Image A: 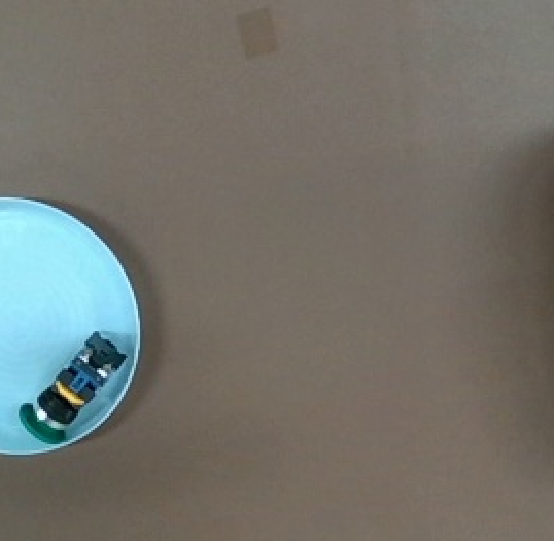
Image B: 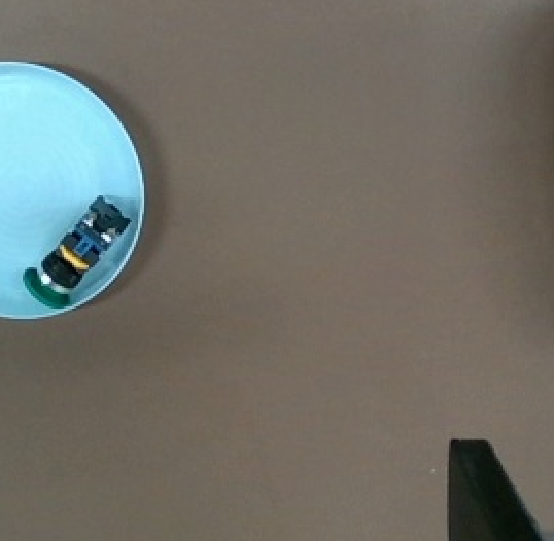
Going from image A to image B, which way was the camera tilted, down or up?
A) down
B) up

A) down

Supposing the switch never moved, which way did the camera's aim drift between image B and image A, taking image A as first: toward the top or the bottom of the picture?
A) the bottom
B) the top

A) the bottom

